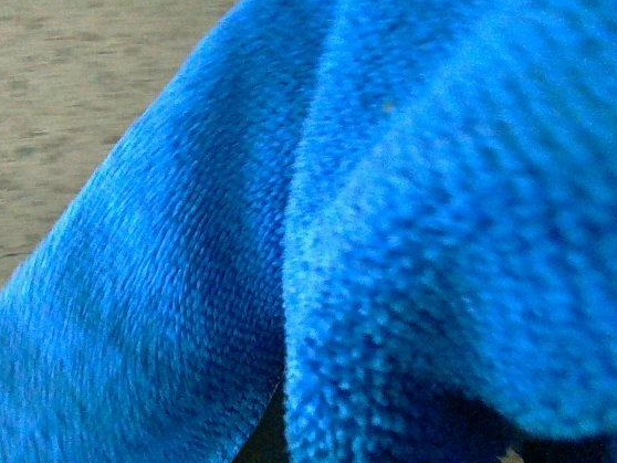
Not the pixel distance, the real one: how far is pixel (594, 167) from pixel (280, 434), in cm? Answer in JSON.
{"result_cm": 5.2}
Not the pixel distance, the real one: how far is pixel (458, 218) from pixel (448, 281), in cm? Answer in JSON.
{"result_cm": 0.9}
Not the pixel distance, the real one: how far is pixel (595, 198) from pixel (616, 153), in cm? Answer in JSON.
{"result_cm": 0.5}
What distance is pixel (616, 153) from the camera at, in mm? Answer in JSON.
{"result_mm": 45}
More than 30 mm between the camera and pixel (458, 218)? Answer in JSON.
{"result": true}
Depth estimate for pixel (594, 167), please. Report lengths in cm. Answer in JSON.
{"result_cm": 4.5}
